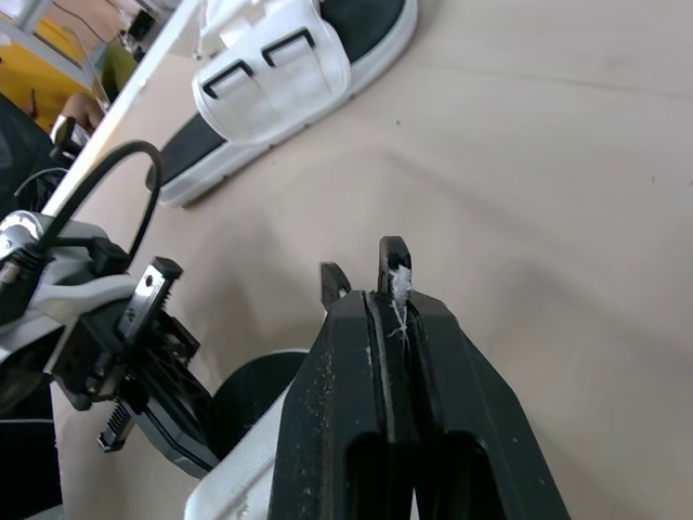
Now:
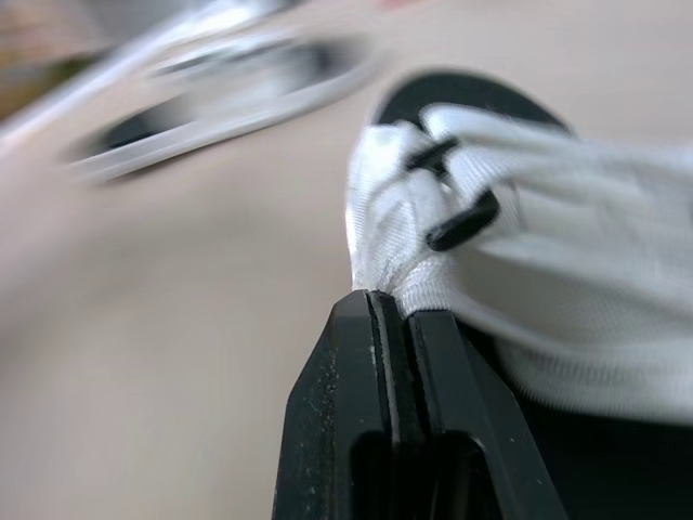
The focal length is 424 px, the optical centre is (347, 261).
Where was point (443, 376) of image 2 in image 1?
on the gripper
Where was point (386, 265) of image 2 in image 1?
moved
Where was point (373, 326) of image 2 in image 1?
on the gripper
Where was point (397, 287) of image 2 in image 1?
moved
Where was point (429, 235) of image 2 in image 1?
moved
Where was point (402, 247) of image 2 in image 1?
moved
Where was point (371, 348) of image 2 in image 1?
on the gripper
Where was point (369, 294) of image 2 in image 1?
on the gripper
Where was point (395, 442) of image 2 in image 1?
on the gripper
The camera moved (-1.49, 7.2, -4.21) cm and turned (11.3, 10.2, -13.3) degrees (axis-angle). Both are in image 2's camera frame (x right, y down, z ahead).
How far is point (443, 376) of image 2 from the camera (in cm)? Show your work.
In image 1: it moves with the camera, so can't triangulate
Depth: about 6.3 cm
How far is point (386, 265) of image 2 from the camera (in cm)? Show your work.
In image 1: it moved, so can't triangulate
Depth: about 8.6 cm
